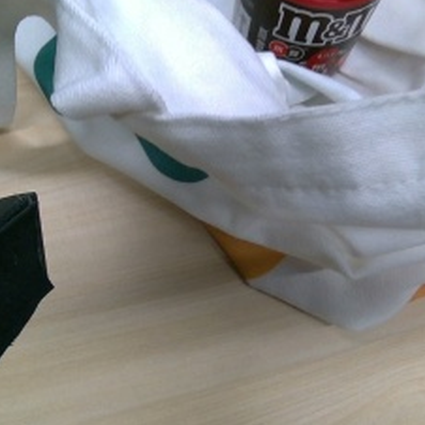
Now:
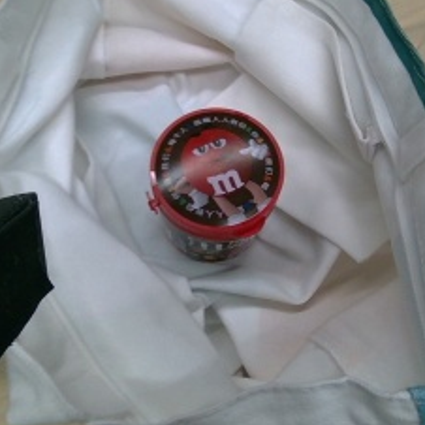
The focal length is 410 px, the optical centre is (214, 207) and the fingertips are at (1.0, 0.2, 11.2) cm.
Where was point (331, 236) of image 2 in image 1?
out of view
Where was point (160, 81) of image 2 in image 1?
out of view
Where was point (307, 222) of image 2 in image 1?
[407, 49]
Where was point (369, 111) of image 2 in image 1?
out of view
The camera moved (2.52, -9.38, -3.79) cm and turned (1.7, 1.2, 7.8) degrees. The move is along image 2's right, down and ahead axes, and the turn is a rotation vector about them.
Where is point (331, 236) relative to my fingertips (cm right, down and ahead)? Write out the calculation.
In image 1: out of view, so can't triangulate
Depth ~ 23.0 cm
Right of the camera = (x - centre x) * depth / focal length = (331 - 214) * 23.0 / 410 = 6.6 cm
Down from the camera = (y - centre y) * depth / focal length = (236 - 207) * 23.0 / 410 = 1.6 cm
Offset = (right, down, depth) - fingertips = (6.6, 1.6, 23.0) - (1.0, 0.2, 11.2) = (5.6, 1.4, 11.8) cm
Would the fingertips close on that exact spot? no
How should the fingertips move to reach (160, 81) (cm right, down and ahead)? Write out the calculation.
In image 1: out of view, so can't triangulate
Depth ~ 29.1 cm
Right of the camera = (x - centre x) * depth / focal length = (160 - 214) * 29.1 / 410 = -3.8 cm
Down from the camera = (y - centre y) * depth / focal length = (81 - 207) * 29.1 / 410 = -8.9 cm
Offset = (right, down, depth) - fingertips = (-3.8, -8.9, 29.1) - (1.0, 0.2, 11.2) = (-4.8, -9.1, 17.9) cm
Would the fingertips close on that exact spot? no
